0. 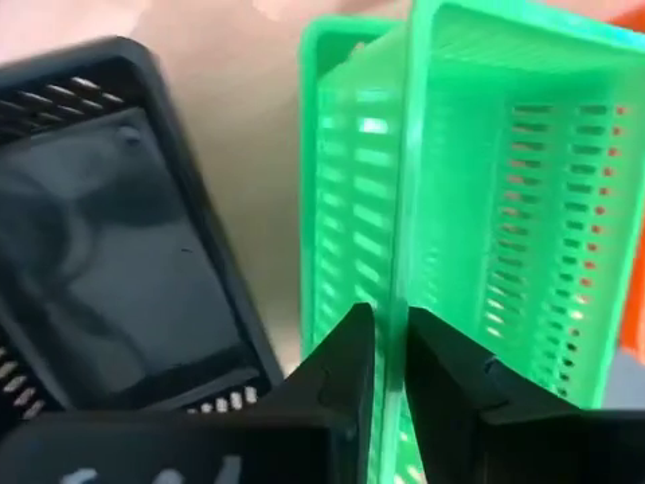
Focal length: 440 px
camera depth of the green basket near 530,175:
0.185 m
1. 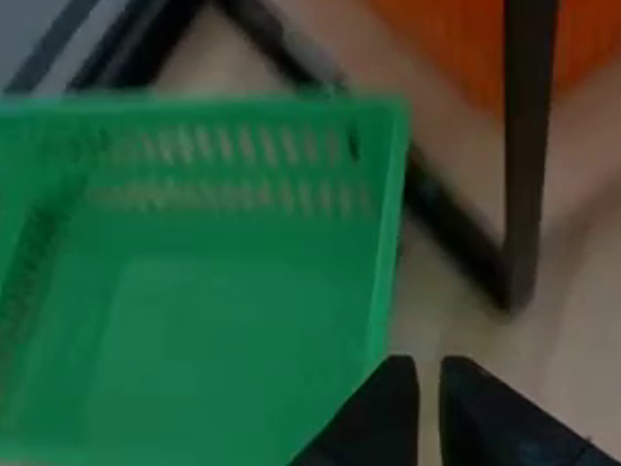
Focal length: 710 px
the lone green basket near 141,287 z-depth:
0.257 m
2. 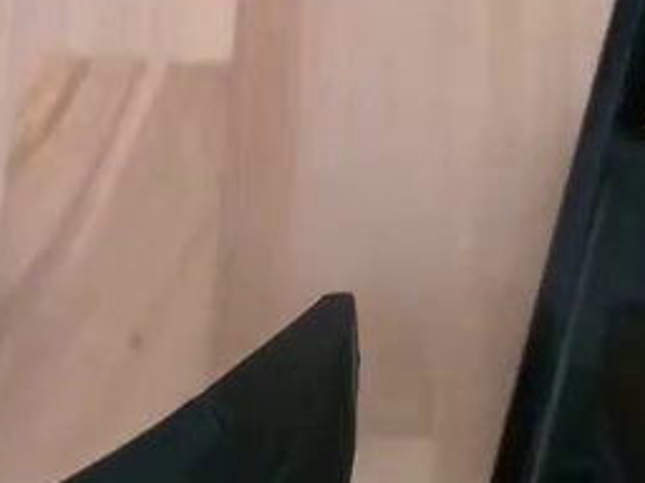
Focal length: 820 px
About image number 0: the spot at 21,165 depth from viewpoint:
0.209 m
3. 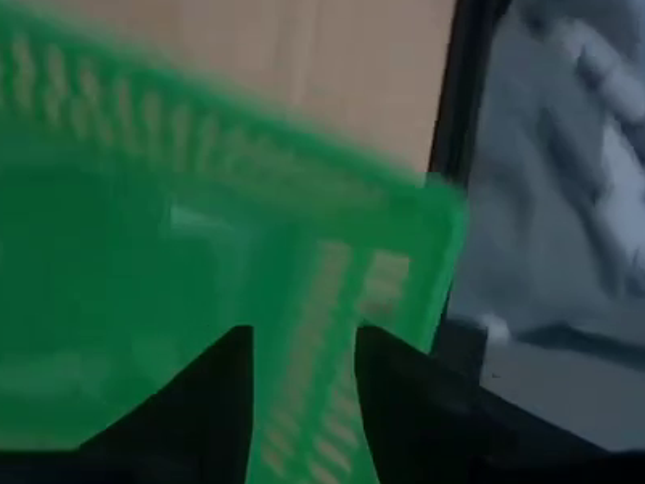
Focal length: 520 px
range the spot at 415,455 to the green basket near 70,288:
0.124 m
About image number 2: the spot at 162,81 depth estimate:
0.182 m
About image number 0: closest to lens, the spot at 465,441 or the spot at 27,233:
the spot at 465,441
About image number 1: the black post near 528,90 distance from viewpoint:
0.124 m
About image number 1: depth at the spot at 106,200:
0.273 m
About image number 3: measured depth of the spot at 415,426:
0.076 m
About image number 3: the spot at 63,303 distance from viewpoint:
0.156 m
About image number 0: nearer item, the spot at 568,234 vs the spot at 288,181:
the spot at 568,234
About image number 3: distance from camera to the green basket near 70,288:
0.156 m
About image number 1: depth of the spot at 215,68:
0.304 m
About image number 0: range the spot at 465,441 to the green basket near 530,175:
0.150 m
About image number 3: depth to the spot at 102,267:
0.161 m
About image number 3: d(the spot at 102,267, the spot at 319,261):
0.077 m
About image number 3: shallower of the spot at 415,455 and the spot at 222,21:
the spot at 415,455
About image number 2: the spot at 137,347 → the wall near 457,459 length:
0.069 m
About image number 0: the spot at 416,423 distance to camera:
0.092 m
